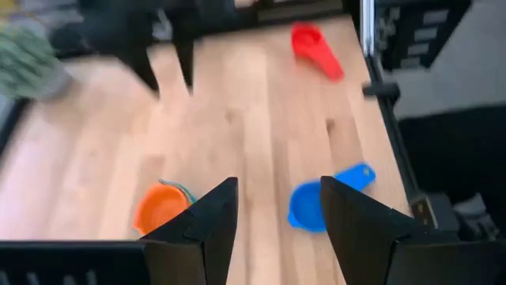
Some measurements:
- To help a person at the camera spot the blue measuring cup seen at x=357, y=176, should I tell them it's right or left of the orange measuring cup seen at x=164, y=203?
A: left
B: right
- B
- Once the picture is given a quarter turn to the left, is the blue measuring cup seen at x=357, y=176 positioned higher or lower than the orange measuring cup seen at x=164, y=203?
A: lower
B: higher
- B
